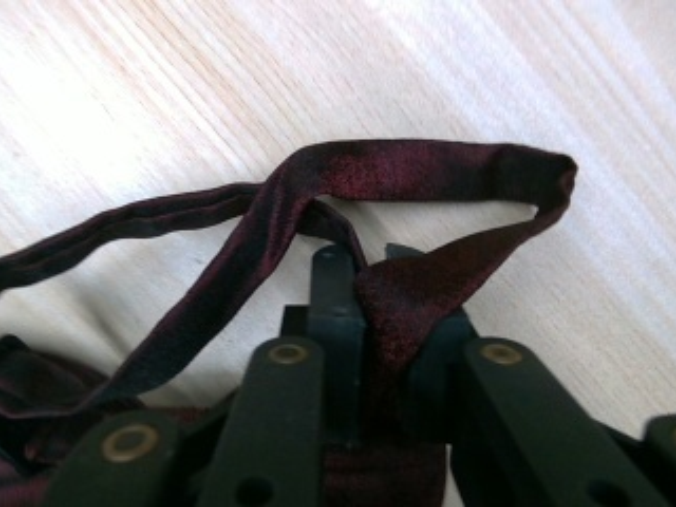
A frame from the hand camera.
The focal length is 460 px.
**Length of the straight line joining the point at 305,119 and the point at 62,125? Measure in inches.**
Somewhere around 2.5 inches.

**Which one is deeper in the image, the point at 423,243 or the point at 594,248?**
Probably the point at 594,248.

**Of the two, the point at 62,125 and the point at 535,203, which is closest to the camera?**
The point at 535,203, it seems.

**How far away from the viewer does the point at 98,368 sit? Measure in inches.**
About 4.6 inches.

